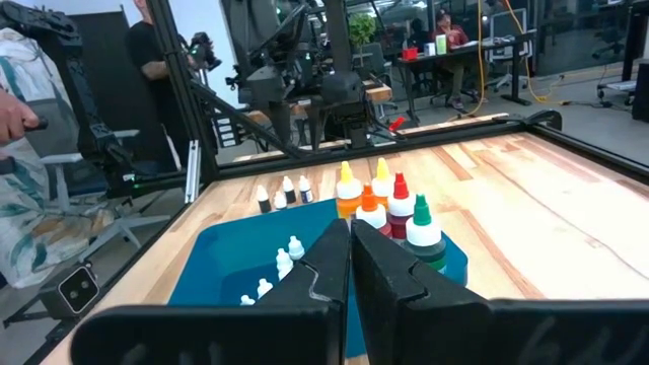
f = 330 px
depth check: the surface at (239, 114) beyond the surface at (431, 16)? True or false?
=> false
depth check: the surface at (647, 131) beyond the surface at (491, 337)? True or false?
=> true
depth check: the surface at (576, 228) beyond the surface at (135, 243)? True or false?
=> false
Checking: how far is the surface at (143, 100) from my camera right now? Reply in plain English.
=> The surface at (143, 100) sits about 2.46 meters away.
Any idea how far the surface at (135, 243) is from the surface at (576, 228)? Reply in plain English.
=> Around 2.43 meters, point to point.
